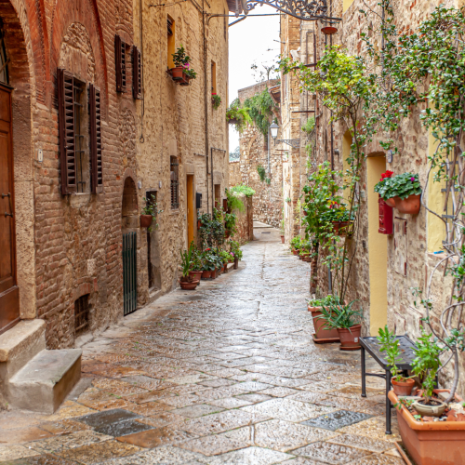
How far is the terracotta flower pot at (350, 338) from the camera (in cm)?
592.6
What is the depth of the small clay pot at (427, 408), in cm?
312.5
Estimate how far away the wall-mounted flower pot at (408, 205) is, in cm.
424.6
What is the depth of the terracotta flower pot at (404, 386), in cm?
352.5
